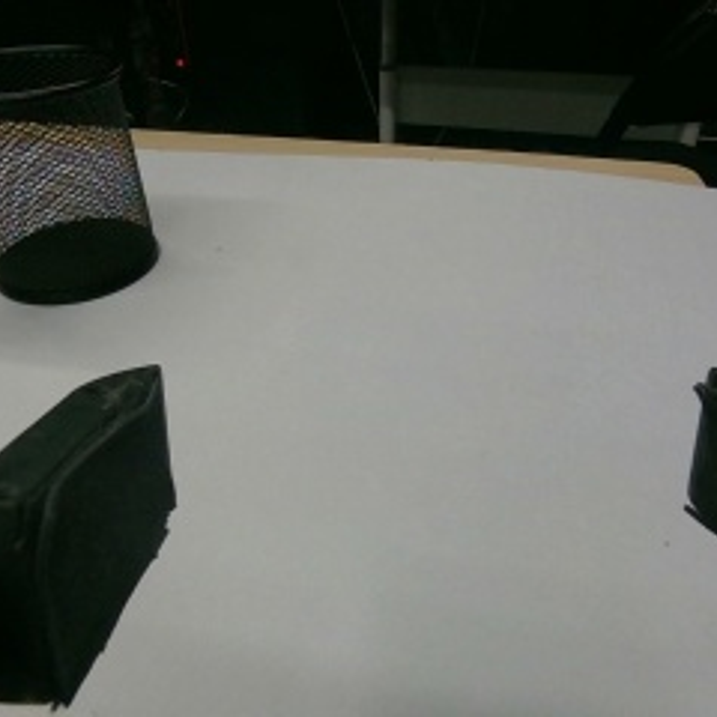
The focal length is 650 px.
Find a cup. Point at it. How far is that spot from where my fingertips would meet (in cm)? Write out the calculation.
Where the fingertips would meet: at (423, 395), depth ≈ 11.2 cm
Cup: at (49, 180), depth ≈ 28.0 cm
Forward = object depth − fingertip depth = 28.0 − 11.2 = 16.8 cm
Right of the fingertips ≈ -14.9 cm
Down from the fingertips ≈ -8.3 cm
Straight-line distance = √(forward² + right² + down²) = √(16.8² + (-14.9)² + (-8.3)²) = 23.9 cm
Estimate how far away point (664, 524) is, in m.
0.208
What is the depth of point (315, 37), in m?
1.750
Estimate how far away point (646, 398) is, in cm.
25.5
